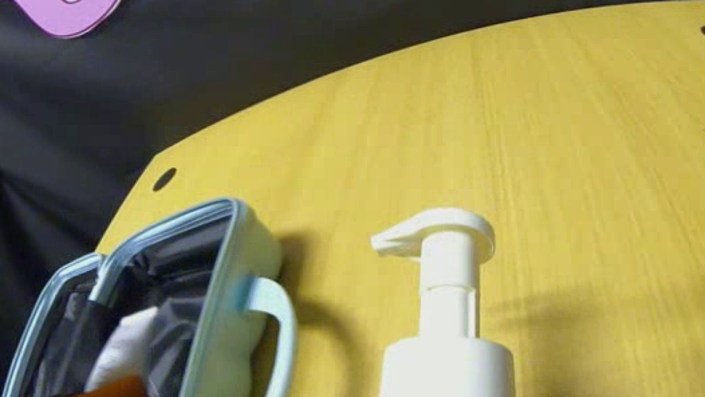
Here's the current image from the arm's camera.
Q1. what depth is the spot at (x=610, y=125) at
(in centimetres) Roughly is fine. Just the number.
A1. 32

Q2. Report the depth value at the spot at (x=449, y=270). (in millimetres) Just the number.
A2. 135

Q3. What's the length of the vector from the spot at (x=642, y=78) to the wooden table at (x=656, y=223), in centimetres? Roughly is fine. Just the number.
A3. 22

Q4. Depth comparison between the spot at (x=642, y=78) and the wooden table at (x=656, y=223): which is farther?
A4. spot at (x=642, y=78)

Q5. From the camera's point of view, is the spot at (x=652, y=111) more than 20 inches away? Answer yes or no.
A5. no

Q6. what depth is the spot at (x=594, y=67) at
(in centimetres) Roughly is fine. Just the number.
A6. 40

